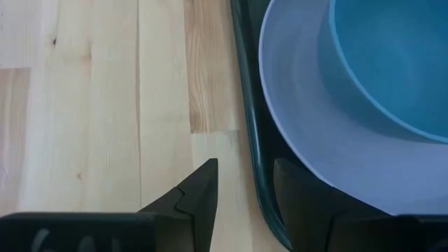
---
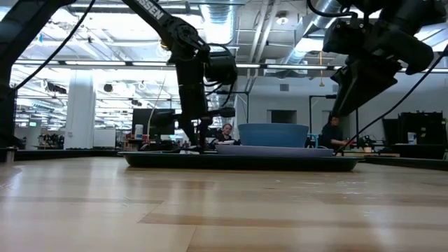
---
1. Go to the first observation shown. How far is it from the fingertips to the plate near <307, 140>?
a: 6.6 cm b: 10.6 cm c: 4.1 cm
b
